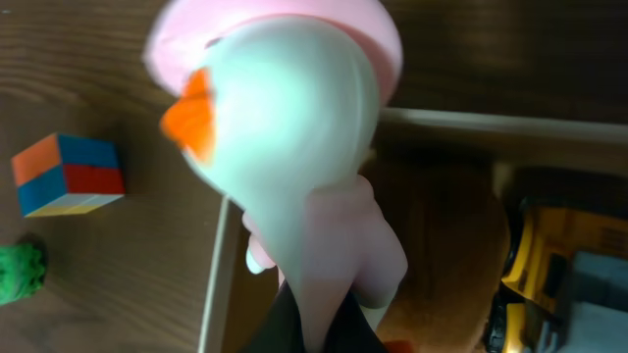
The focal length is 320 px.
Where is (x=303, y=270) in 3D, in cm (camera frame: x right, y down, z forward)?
(-0.2, 2.2, 7.4)

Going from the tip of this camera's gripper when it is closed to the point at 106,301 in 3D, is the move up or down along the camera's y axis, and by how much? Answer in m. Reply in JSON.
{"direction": "down", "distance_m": 0.074}

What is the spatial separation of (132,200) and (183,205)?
0.05m

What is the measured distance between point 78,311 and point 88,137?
156 mm

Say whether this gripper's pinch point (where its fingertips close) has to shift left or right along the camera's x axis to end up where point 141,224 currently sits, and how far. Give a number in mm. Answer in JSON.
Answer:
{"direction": "left", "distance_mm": 141}

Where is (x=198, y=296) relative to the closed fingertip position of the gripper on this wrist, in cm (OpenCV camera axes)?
(-8.6, 5.9, 14.9)

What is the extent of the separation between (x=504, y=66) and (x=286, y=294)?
0.19m

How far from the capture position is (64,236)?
0.29 meters

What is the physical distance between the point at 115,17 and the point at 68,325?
0.28 meters

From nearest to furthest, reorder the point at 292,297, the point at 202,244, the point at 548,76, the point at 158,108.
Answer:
the point at 292,297, the point at 548,76, the point at 202,244, the point at 158,108

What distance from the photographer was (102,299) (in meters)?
0.27

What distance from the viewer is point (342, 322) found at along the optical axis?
6.1cm

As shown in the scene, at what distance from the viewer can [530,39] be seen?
0.19m

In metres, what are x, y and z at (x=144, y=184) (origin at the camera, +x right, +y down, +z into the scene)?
(-0.140, 0.008, 0.266)

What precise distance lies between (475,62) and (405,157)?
72mm

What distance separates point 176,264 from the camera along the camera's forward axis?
0.825ft

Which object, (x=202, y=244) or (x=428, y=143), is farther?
(x=202, y=244)

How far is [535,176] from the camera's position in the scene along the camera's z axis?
178mm

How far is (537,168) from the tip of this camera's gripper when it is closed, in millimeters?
157

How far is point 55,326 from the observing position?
0.943 feet

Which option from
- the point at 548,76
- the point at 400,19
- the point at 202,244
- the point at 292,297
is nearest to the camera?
the point at 292,297

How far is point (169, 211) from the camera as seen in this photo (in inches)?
10.11

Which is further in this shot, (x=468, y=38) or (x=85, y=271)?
(x=85, y=271)

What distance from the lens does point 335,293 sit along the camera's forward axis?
71 millimetres

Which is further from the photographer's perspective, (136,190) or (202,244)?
(136,190)

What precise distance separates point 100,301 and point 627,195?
0.38 m

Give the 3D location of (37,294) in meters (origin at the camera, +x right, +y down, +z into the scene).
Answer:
(-0.257, 0.113, 0.297)
